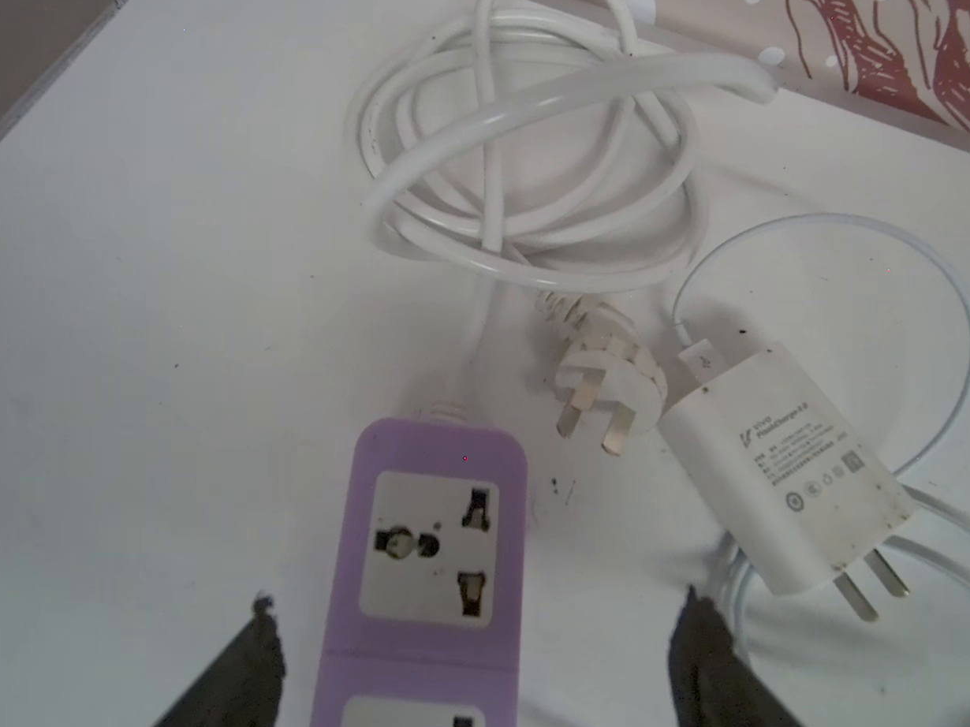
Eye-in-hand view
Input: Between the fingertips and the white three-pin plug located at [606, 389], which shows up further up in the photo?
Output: In the photo, the white three-pin plug located at [606, 389] appears further up.
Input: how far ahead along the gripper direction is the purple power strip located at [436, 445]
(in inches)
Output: About 2.3 in, forward only.
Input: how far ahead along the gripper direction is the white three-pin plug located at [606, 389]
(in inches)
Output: About 3.2 in, forward only.
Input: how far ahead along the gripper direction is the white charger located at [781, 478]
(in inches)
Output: About 2.3 in, forward only.
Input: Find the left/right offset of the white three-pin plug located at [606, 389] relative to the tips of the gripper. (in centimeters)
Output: Should be 4.5 cm to the right.
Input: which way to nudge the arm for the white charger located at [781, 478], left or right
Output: Looks like right.
